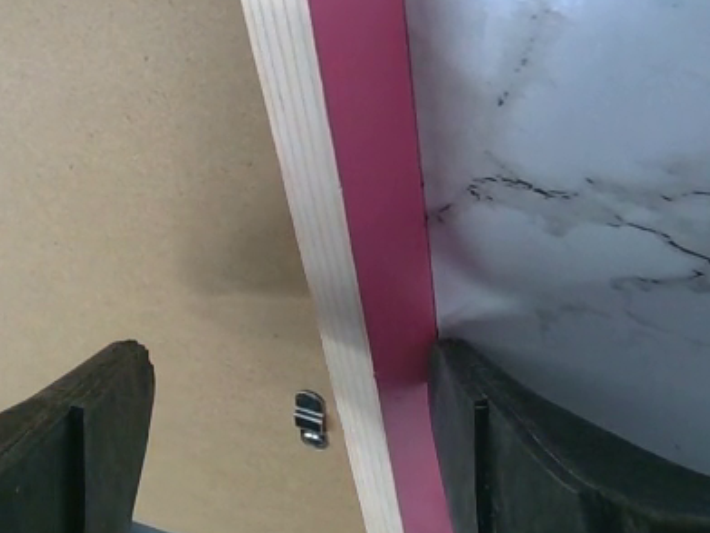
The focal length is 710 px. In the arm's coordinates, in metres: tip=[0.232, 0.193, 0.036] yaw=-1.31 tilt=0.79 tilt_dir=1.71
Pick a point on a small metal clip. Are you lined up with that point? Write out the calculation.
Small metal clip: pixel (308, 405)
Where the gripper would land if lowered vertically: (314, 334)
Offset right in the image ≈ -0.002 m
Offset up in the image ≈ -0.027 m
Image right, in the arm's axes = (cos(yaw), sin(yaw)) = (cos(-1.31), sin(-1.31)) = (0.258, -0.966)
Image up, in the arm's axes = (-sin(yaw), cos(yaw)) = (0.966, 0.258)
Move = offset right × image right + offset up × image up = -0.002 × (0.258, -0.966) + (-0.027) × (0.966, 0.258) = (-0.027, -0.005) m
New position = tip + move = (0.232, 0.193) + (-0.027, -0.005) = (0.205, 0.188) m
Length of the move = √((-0.027)² + (-0.005)²) = 0.027 m
Lined up (within 0.02 m)? 0.027 ≥ 0.02, so no
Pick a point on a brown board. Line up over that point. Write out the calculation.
Brown board: pixel (11, 165)
Where the gripper would land if lowered vertically: (314, 334)
Offset right in the image ≈ -0.085 m
Offset up in the image ≈ 0.012 m
Image right, in the arm's axes = (cos(yaw), sin(yaw)) = (cos(-1.31), sin(-1.31)) = (0.258, -0.966)
Image up, in the arm's axes = (-sin(yaw), cos(yaw)) = (0.966, 0.258)
Move = offset right × image right + offset up × image up = -0.085 × (0.258, -0.966) + 0.012 × (0.966, 0.258) = (-0.010, 0.085) m
New position = tip + move = (0.232, 0.193) + (-0.010, 0.085) = (0.222, 0.278) m
Length of the move = √((-0.010)² + 0.085²) = 0.086 m
Lined up already (within 0.02 m)? 0.086 ≥ 0.02, so no
